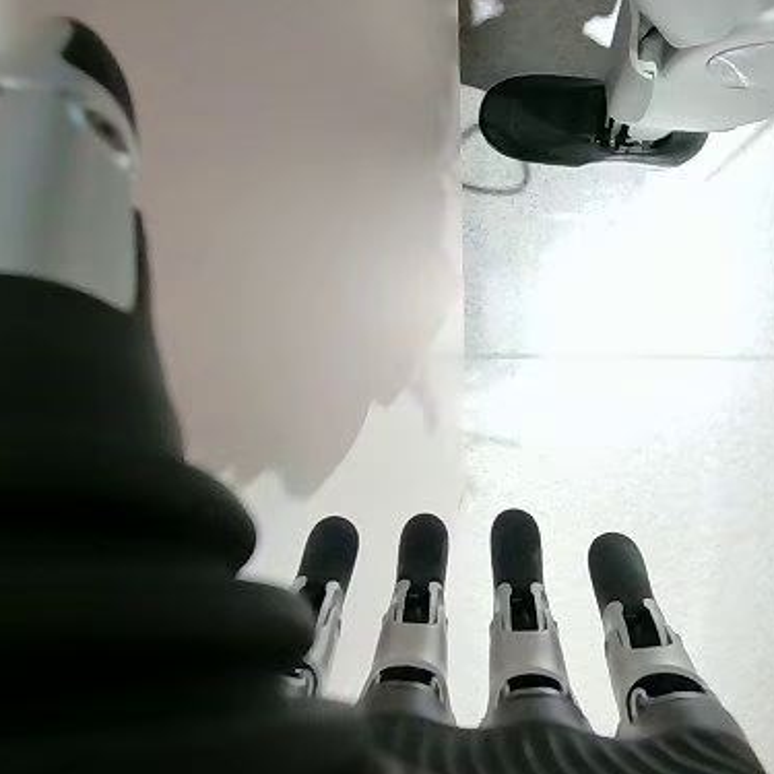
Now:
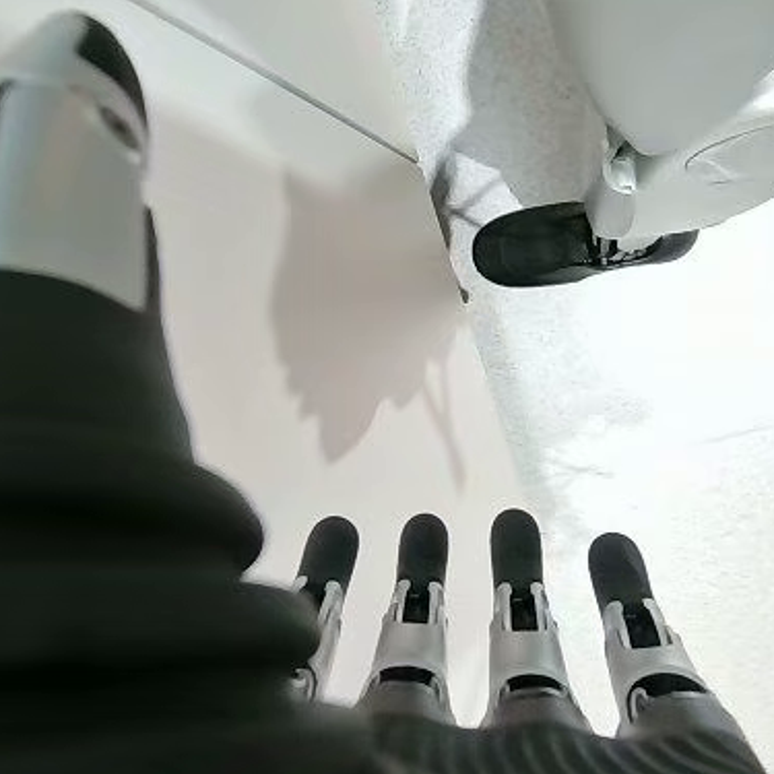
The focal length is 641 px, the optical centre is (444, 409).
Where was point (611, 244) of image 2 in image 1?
[623, 129]
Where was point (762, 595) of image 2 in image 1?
[651, 516]
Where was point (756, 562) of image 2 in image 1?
[654, 484]
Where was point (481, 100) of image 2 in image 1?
out of view
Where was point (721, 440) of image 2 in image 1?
[658, 360]
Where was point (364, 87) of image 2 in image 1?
out of view
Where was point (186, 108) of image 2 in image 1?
out of view
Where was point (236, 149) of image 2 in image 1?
out of view
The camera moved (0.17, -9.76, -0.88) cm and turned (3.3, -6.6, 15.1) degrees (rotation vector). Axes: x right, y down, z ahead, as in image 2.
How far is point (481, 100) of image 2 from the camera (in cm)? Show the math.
In image 1: out of view, so can't triangulate
Depth by eye ~ 47.9 cm
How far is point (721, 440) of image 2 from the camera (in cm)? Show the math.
In image 1: (658, 360)
Lens distortion: small
With the camera's turn undone = (658, 360) rotated by (-3.3, 6.6, -15.1) degrees = (725, 329)
Shift in y = 329 - 440 = -111 px
Pixels from centre = 329 - 409 = -80 px
Depth = (focal length * move down - pixels from centre * move ahead) / shift = (641 * (-9.76) - (-80) * (-0.88)) / (-111) = (-6256.16 - 70.4) / (-111) = -6326.56 / (-111) = 57.0 cm
